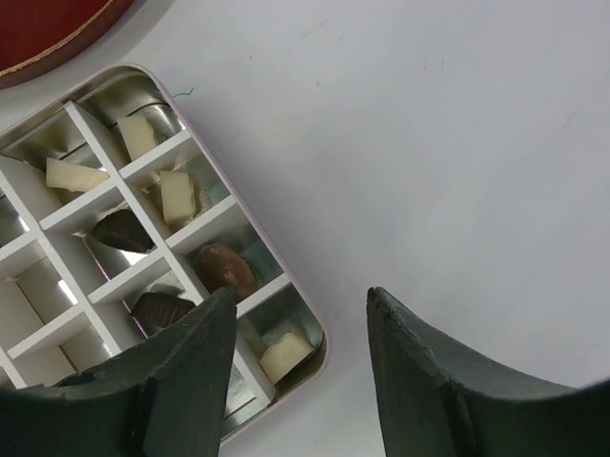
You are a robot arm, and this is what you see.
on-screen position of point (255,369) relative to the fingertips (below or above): below
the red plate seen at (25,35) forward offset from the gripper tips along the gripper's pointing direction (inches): 7.3
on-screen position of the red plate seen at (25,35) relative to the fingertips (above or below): above
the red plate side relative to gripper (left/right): left
